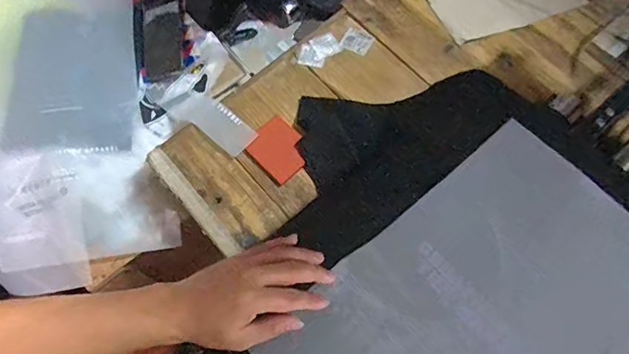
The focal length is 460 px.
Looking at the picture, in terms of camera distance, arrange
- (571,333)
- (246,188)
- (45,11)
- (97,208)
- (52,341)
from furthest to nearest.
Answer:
(45,11), (97,208), (246,188), (571,333), (52,341)

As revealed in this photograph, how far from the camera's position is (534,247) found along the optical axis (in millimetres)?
499

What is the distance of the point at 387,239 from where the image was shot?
50.9 cm

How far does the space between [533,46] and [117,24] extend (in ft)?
2.390

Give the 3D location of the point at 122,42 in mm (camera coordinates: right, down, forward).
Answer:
(-358, -251, 831)

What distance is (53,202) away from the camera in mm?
745

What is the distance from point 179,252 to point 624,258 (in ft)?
1.938

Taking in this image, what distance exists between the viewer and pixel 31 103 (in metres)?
0.792

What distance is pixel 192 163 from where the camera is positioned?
2.275 feet

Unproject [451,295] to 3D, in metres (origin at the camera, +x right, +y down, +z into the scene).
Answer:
(0.144, 0.125, 0.495)

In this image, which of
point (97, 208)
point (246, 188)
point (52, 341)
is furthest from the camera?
point (97, 208)

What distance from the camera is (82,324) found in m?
0.374

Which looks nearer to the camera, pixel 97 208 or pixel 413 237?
pixel 413 237

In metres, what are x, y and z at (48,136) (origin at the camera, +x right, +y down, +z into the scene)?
(-0.486, -0.075, 0.806)

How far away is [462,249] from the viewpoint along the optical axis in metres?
0.506

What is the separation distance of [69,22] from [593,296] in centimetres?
91.1

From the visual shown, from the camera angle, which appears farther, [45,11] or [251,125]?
[45,11]

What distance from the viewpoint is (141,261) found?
0.725m

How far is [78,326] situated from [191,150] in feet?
1.203

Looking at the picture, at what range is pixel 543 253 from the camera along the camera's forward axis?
49.5 cm

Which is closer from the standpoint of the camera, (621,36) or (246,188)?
(246,188)

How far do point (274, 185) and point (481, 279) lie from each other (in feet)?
1.029

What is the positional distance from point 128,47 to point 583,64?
785 millimetres
